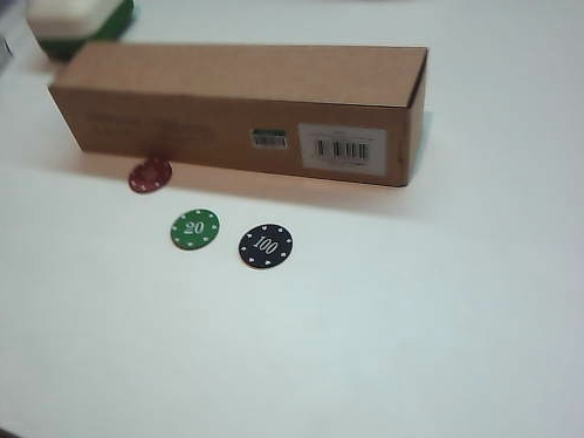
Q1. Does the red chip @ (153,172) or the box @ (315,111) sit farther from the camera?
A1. The red chip is the farther one.

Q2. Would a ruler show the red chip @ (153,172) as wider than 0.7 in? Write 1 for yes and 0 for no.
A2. 1

